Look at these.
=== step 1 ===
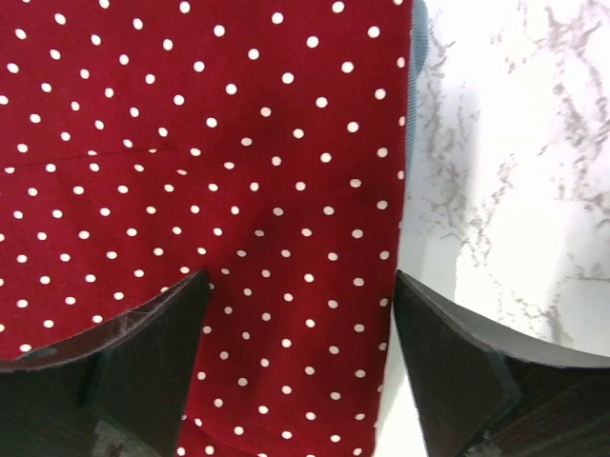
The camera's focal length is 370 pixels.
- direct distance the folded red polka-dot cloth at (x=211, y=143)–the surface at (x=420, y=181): 3 inches
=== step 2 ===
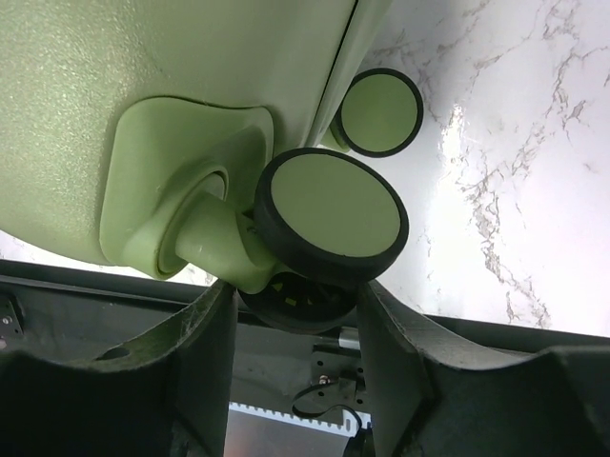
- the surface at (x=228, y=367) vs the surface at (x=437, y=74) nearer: the surface at (x=228, y=367)
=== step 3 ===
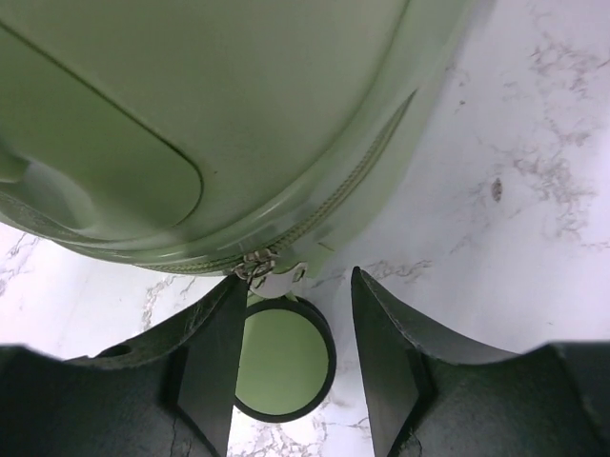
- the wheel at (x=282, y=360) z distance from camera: 7 inches
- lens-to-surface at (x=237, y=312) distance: 5 inches
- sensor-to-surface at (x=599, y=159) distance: 8 inches
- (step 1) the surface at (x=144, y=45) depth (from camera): 5 inches
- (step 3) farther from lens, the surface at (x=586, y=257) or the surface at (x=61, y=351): the surface at (x=61, y=351)
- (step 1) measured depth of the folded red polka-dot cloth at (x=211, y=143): 6 inches
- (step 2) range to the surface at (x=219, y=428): 4 inches
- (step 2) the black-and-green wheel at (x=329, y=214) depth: 5 inches
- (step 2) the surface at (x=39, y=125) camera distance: 4 inches
